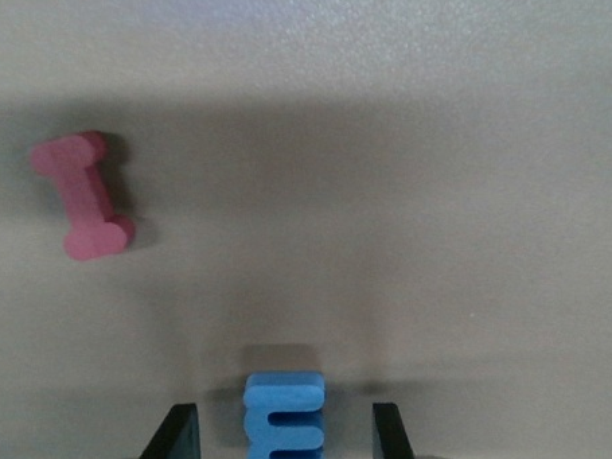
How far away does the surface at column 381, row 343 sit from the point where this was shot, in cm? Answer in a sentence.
The range from the camera to the surface at column 381, row 343 is 15.5 cm.

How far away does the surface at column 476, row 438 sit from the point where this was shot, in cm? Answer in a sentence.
The range from the camera to the surface at column 476, row 438 is 16.5 cm.

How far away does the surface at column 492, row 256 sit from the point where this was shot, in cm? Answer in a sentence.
The range from the camera to the surface at column 492, row 256 is 14.7 cm.

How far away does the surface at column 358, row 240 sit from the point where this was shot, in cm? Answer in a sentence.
The range from the camera to the surface at column 358, row 240 is 14.5 cm.

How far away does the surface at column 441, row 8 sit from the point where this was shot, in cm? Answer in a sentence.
The range from the camera to the surface at column 441, row 8 is 12.8 cm.

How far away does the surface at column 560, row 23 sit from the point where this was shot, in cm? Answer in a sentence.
The range from the camera to the surface at column 560, row 23 is 12.9 cm.

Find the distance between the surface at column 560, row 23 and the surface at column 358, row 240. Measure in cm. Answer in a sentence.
Taking depth into account, the surface at column 560, row 23 and the surface at column 358, row 240 are 7.5 cm apart.

